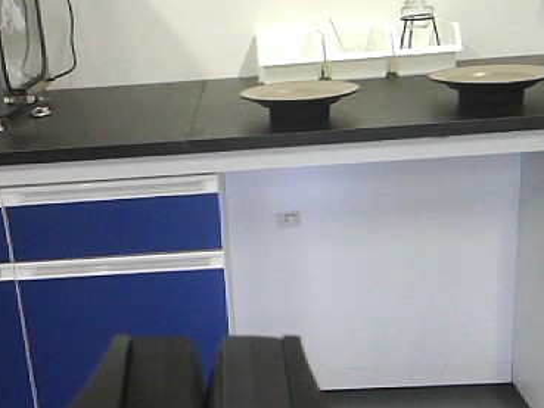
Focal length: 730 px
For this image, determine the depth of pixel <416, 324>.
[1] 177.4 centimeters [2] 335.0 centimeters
1
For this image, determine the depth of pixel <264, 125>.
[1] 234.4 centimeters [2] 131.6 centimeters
2
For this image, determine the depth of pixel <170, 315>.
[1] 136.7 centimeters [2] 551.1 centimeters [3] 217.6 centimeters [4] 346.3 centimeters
1
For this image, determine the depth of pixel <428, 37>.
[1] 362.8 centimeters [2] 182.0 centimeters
2
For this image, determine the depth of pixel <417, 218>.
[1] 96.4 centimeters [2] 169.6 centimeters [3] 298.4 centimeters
2
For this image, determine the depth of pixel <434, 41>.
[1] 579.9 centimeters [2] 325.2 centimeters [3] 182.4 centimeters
3
